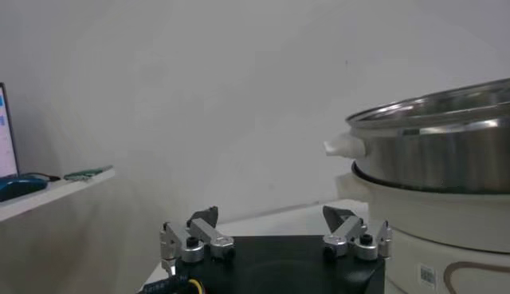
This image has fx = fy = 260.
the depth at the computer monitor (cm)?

roughly 64.0 cm

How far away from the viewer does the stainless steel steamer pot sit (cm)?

roughly 22.2 cm

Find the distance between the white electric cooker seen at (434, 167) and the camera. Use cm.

roughly 24.0 cm

